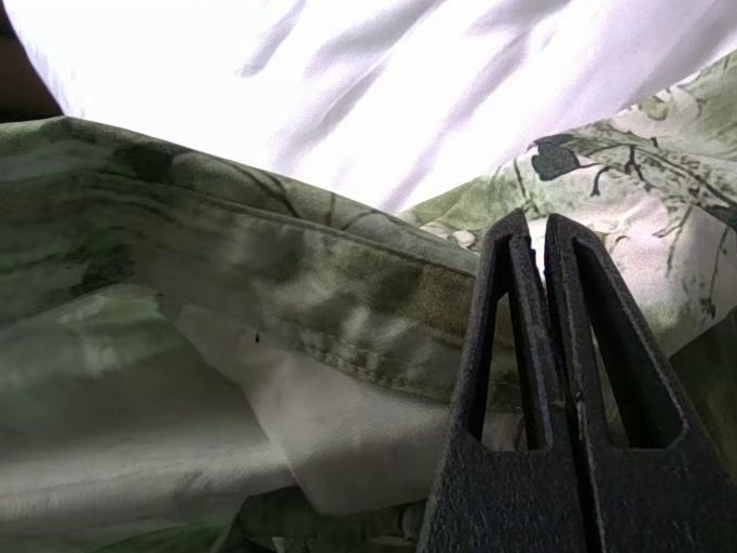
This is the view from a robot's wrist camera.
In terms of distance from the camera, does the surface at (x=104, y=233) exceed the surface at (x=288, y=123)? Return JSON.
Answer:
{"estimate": false}
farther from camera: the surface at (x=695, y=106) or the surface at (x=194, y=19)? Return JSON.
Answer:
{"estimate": "surface at (x=194, y=19)"}
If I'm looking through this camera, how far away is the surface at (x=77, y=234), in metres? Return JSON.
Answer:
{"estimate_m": 0.159}
